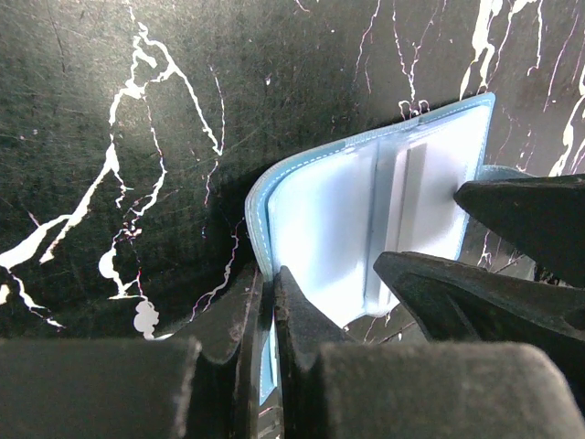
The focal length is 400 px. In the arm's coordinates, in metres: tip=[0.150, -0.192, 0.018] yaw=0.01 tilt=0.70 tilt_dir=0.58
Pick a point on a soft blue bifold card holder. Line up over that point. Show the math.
Soft blue bifold card holder: at (352, 201)
Where the gripper would land: (258, 263)
Offset right in the image ≈ 0.041 m
Offset up in the image ≈ 0.017 m
Image right, in the arm's axes = (cos(yaw), sin(yaw)) = (cos(0.01), sin(0.01)) = (1.000, 0.010)
Image up, in the arm's axes = (-sin(yaw), cos(yaw)) = (-0.010, 1.000)
Move = offset right × image right + offset up × image up = 0.041 × (1.000, 0.010) + 0.017 × (-0.010, 1.000) = (0.041, 0.017) m
Target = tip + move = (0.150, -0.192) + (0.041, 0.017) = (0.191, -0.175) m
Length of the move = √(0.041² + 0.017²) = 0.044 m
Already lined up (within 0.02 m)? 0.044 ≥ 0.02, so no
